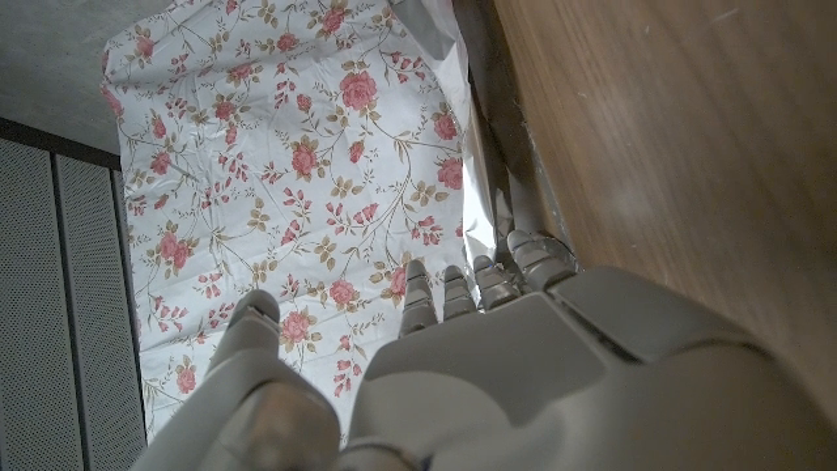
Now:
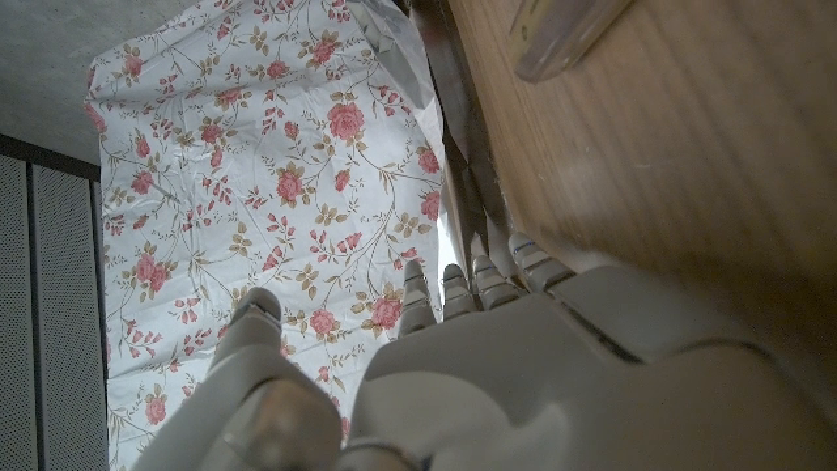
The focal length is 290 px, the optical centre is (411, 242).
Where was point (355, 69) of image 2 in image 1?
[366, 37]
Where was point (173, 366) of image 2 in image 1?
[200, 339]
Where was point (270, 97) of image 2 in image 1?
[281, 70]
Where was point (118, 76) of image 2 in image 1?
[131, 59]
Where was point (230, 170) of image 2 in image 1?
[245, 146]
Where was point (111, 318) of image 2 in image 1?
[139, 295]
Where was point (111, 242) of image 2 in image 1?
[135, 222]
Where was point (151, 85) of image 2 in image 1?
[163, 66]
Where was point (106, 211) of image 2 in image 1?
[128, 192]
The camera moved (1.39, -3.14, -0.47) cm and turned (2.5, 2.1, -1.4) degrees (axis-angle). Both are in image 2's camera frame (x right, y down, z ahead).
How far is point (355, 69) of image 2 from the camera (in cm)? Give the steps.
Same point in image 1: (366, 37)
Lens distortion: small, but non-square pixels can throw off triangulation
Estimated depth ≈ 66.1 cm
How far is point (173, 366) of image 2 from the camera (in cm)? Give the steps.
Same point in image 1: (200, 339)
Lens distortion: small, but non-square pixels can throw off triangulation
Estimated depth ≈ 61.1 cm
